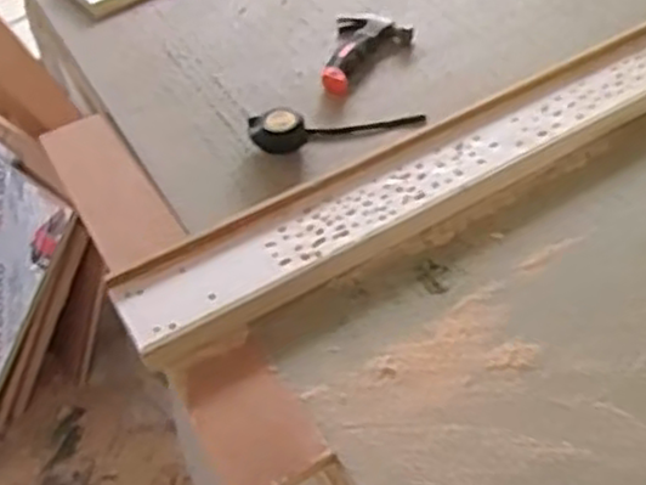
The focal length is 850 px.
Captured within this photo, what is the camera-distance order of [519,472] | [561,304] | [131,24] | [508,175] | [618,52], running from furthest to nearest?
[131,24] > [618,52] > [508,175] > [561,304] > [519,472]

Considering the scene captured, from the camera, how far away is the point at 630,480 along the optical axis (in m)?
0.714

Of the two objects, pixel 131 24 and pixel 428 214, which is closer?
pixel 428 214

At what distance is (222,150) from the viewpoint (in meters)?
1.021

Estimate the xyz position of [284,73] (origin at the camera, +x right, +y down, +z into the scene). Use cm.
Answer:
(-5.0, -22.3, 110.0)

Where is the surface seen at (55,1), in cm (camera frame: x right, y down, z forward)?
(-39.3, -35.5, 123.9)

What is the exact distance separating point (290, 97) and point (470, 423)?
49.0 centimetres

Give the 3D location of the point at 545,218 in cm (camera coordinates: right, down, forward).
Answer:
(24.3, -2.7, 91.2)

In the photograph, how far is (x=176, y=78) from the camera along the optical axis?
3.605 feet

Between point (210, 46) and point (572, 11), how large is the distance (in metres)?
0.517

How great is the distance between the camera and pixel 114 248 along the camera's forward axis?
3.036 feet

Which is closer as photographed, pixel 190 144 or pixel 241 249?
pixel 241 249

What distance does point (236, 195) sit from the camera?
3.186 feet

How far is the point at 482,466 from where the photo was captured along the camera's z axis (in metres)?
0.738

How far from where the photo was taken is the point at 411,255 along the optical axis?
891 millimetres

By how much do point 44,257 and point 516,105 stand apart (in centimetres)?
92.7

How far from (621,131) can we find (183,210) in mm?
516

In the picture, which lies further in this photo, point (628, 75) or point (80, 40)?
point (80, 40)

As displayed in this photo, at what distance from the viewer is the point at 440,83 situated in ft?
3.573

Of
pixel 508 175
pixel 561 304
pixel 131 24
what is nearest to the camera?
pixel 561 304

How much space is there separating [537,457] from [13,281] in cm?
114.2

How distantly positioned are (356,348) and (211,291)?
159 millimetres

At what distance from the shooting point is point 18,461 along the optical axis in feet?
5.471
